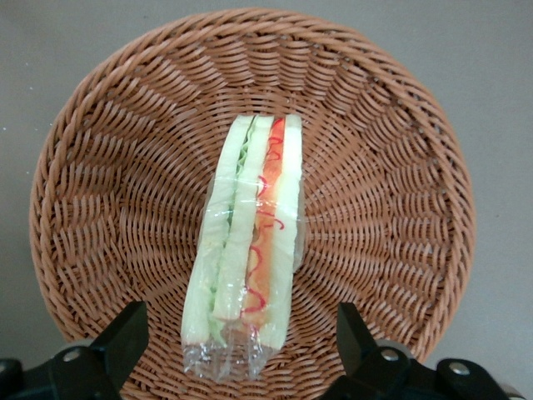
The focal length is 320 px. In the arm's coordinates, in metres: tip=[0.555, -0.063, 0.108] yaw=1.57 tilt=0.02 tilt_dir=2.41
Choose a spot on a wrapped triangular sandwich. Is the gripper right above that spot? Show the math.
Wrapped triangular sandwich: pixel (250, 250)
Where the gripper would land: (244, 307)
Error right in the picture ≈ 0.004 m
Error up in the picture ≈ 0.029 m
Picture right, in the arm's axes = (cos(yaw), sin(yaw)) = (cos(1.57), sin(1.57)) = (0.001, 1.000)
Picture up, in the arm's axes = (-sin(yaw), cos(yaw)) = (-1.000, 0.001)
Move = error right * picture right + error up * picture up = 0.004 * (0.001, 1.000) + 0.029 * (-1.000, 0.001) = (-0.029, 0.004) m
Target = tip + move = (0.555, -0.063) + (-0.029, 0.004) = (0.526, -0.059) m
Distance to move = sqrt((-0.029)^2 + 0.004^2) = 0.029 m
Lined up (within 0.02 m)? 0.029 >= 0.02, so no
